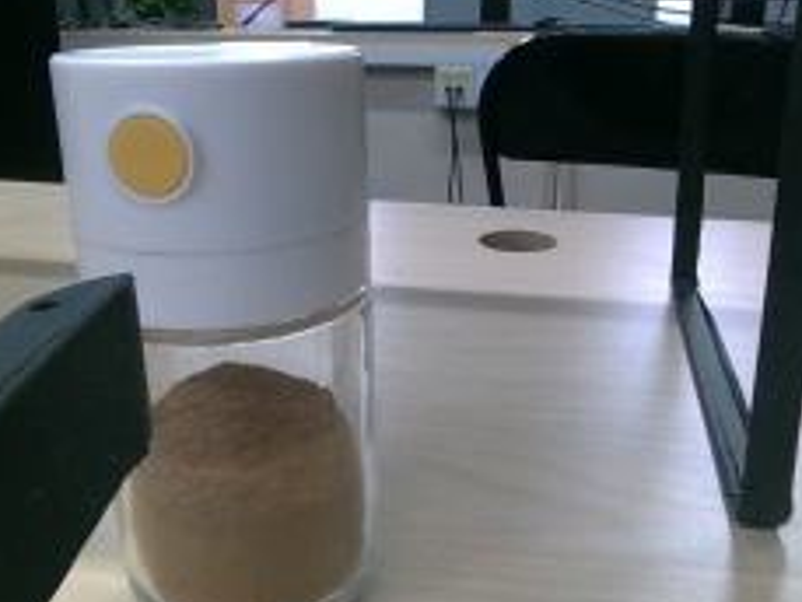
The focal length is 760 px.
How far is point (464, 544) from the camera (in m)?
0.206
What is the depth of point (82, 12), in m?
2.024
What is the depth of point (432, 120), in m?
1.599
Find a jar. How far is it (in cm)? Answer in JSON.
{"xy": [211, 131], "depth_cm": 12.8}
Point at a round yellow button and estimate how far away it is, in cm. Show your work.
Location: (148, 155)
Opposite edges: (119, 126), (180, 187)
Apparent size = sqrt((180 - 119)^2 + (187 - 126)^2) = 86 px
Real size: about 1.4 cm
Distance = focal length * real size / apparent size = 760 * 1.4 / 86 = 12.4 cm
